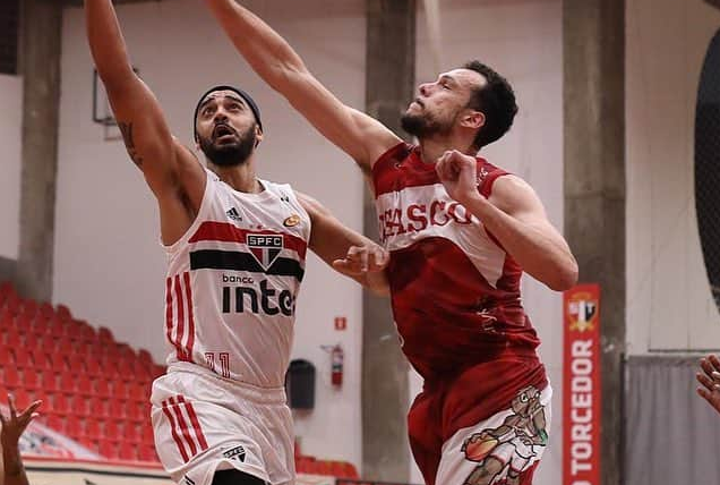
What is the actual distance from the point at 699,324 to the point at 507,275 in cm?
1450

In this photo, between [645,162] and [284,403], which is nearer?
[284,403]

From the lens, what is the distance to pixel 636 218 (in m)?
18.5

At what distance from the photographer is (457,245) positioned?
5108mm

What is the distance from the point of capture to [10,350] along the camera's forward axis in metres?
18.5

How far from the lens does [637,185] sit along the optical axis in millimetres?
18536

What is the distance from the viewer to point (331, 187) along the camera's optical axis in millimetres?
19783

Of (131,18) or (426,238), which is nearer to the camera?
(426,238)

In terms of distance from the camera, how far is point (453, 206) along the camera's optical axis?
5.14 m

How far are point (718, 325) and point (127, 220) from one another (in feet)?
24.8

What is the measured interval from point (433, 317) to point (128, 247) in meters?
16.2

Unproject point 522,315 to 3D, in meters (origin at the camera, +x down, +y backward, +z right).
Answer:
(0.24, -5.30, 0.53)

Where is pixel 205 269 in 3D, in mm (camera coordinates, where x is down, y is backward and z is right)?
(85, -5301, -498)

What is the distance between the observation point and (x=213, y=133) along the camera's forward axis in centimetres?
548

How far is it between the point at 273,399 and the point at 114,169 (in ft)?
53.0

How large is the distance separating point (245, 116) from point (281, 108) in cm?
1483

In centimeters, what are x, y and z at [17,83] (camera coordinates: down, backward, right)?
(-206, -2131, -443)

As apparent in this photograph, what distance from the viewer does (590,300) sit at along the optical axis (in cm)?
1765

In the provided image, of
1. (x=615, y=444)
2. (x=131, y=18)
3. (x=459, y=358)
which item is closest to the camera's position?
(x=459, y=358)

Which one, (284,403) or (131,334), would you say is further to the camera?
(131,334)

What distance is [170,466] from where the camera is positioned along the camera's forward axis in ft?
17.0

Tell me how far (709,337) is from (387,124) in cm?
462

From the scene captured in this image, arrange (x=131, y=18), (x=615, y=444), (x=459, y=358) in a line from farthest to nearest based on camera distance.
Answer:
(x=131, y=18) > (x=615, y=444) > (x=459, y=358)
